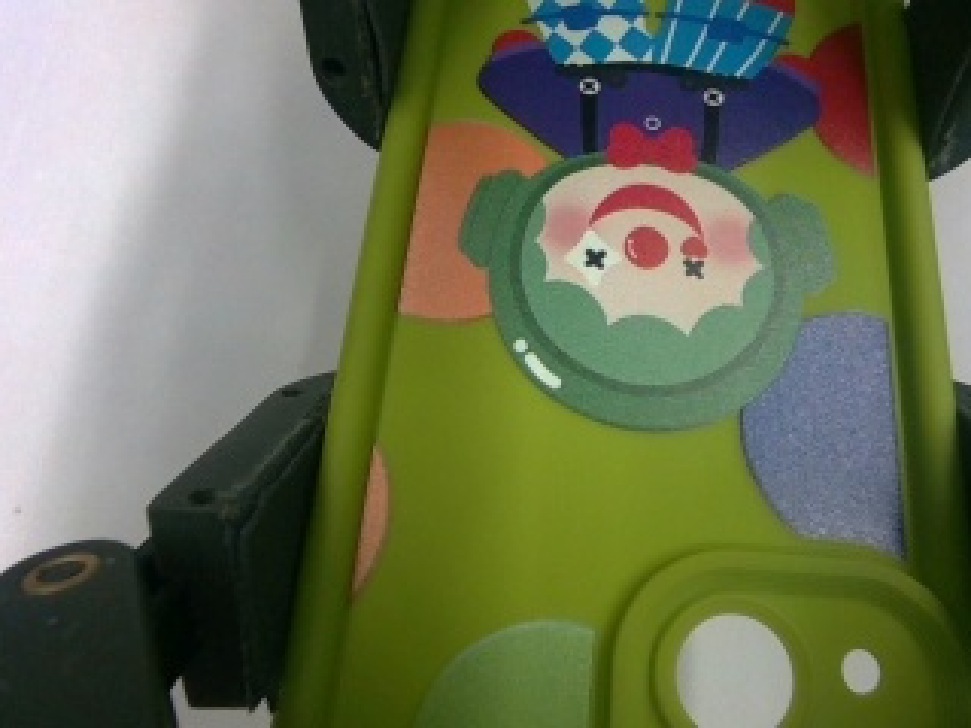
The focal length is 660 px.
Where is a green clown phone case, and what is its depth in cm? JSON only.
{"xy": [638, 532], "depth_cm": 6.7}
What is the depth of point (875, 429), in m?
0.072
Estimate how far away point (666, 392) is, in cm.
7.2
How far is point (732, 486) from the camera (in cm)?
6.9
